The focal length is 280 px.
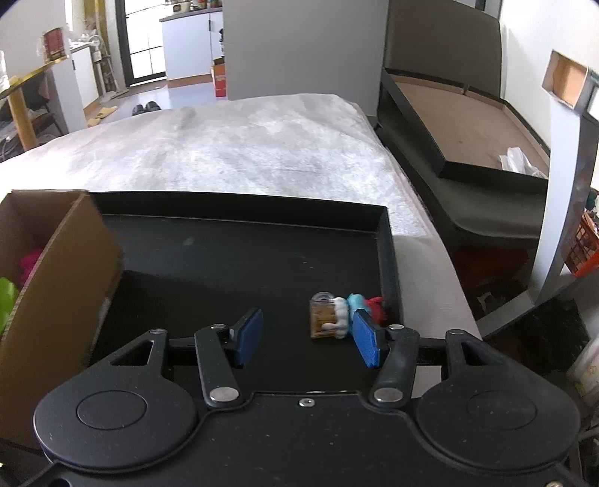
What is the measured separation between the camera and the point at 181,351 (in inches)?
3.27

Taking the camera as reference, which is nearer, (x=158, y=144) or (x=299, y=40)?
(x=158, y=144)

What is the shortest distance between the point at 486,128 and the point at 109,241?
657 mm

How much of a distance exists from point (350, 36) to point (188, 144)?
3.870ft

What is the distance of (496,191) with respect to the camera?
357 millimetres

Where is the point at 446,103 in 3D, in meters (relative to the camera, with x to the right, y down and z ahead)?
(0.300, -0.307, 0.491)

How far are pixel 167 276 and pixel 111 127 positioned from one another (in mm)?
505

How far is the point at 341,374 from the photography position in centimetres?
17.0

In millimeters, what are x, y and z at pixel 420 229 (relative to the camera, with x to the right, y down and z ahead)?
(111, -15, 259)

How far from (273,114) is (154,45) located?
2.831 m

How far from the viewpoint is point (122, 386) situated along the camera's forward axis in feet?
0.166

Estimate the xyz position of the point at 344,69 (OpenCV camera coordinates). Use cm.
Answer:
(19.1, -90.4, 121.7)

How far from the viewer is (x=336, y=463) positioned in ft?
0.123

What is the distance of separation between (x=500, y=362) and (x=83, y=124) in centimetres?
211.5

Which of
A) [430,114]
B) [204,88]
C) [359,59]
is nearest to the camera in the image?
[430,114]

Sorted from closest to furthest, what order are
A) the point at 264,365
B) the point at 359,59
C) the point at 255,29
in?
the point at 264,365
the point at 255,29
the point at 359,59

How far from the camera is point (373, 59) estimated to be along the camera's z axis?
1178 mm

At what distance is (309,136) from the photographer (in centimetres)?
39.3

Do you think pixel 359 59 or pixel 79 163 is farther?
pixel 359 59

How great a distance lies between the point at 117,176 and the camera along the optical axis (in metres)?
0.338

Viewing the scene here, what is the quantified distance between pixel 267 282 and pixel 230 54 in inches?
52.84

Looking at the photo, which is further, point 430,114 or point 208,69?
point 208,69

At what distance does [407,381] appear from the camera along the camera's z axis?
0.061 meters
